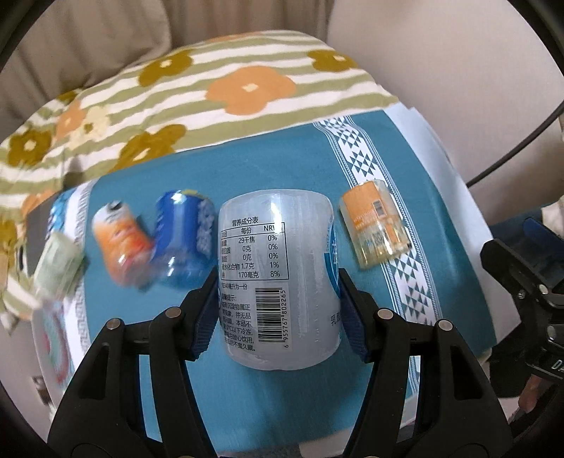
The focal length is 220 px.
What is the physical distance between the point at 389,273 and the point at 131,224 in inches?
11.77

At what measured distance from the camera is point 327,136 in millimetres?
304

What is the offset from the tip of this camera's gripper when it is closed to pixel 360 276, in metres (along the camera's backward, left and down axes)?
(-0.095, -0.089, 0.031)

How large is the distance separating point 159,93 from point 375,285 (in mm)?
864

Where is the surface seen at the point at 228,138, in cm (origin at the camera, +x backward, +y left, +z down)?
(-53.5, 13.9, -20.8)

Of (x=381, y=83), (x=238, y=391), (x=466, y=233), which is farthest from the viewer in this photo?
(x=381, y=83)

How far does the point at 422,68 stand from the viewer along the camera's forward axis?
0.550 m

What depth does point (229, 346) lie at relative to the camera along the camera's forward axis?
0.257 feet

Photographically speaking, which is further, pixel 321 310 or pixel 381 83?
pixel 381 83

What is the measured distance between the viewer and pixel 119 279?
17.0 cm

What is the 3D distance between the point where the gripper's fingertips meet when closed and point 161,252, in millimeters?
111

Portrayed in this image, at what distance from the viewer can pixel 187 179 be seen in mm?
269

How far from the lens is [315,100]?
1.963 feet

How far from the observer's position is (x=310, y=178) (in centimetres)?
27.4

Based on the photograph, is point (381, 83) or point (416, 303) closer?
point (416, 303)

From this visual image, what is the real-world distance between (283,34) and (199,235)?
117.3 cm

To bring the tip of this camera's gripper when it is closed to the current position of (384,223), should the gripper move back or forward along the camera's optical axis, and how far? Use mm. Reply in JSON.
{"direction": "forward", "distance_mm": 58}

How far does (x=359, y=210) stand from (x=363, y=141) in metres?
0.159

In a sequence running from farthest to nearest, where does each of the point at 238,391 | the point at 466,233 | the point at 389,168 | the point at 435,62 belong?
the point at 435,62
the point at 389,168
the point at 466,233
the point at 238,391

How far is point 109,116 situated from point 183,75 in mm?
341

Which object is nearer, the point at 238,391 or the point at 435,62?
the point at 238,391

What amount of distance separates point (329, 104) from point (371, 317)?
0.652 meters

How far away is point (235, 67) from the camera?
0.670m

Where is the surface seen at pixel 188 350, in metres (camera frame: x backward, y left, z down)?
(-0.058, 0.031, 0.045)

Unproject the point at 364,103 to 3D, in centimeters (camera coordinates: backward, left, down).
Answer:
(-56.7, -25.7, -34.8)

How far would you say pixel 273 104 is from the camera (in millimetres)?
593

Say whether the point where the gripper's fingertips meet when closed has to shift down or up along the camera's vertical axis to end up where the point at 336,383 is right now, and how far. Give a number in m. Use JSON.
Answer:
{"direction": "down", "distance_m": 0.142}
